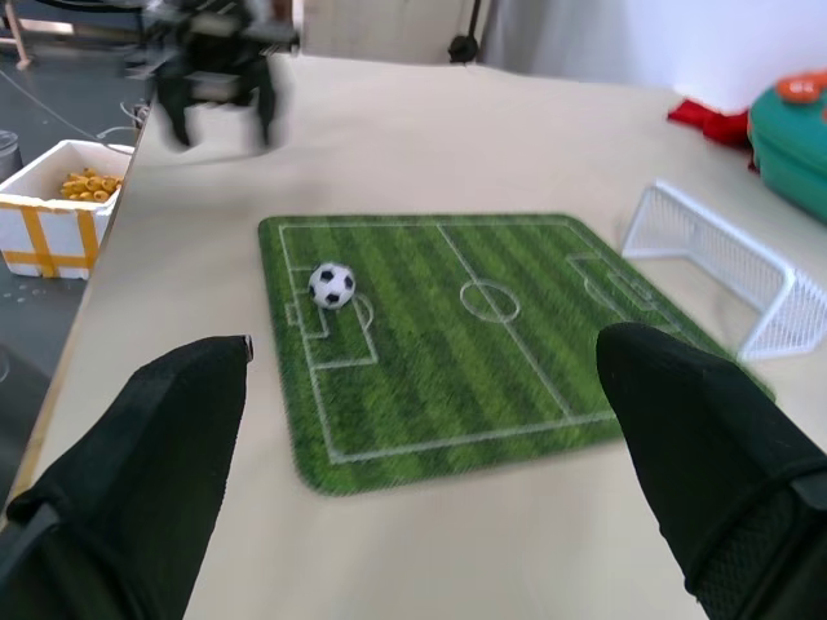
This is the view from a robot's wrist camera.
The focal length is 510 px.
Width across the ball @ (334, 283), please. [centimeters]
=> The ball @ (334, 283): about 2.4 centimeters.
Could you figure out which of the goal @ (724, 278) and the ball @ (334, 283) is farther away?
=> The farther one is the goal.
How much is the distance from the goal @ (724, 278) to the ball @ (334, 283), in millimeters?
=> approx 269 millimeters
